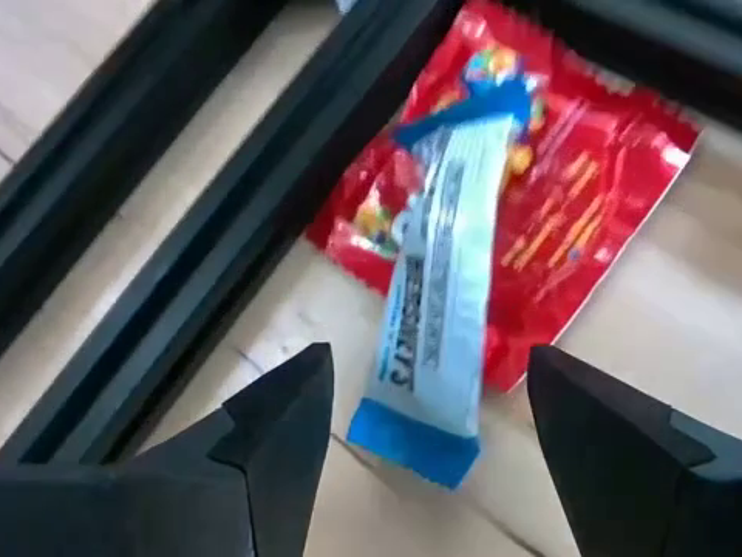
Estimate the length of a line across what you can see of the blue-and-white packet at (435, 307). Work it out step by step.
Real size ≈ 9.2 cm
Edges: (410, 467), (468, 99)
Size in the image = √((468 − 410)² + (467 − 99)²) = 373 px
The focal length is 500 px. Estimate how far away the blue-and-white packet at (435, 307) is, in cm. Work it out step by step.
Distance from the camera = focal length × real size / size in the image = 500 × 9.2 / 373 = 12.3 cm
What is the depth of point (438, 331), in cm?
11.1
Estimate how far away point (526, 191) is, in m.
0.125
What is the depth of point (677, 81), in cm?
12.4
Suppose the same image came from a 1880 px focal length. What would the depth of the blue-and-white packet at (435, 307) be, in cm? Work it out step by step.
Distance from the camera = focal length × real size / size in the image = 1880 × 9.2 / 373 = 46.4 cm
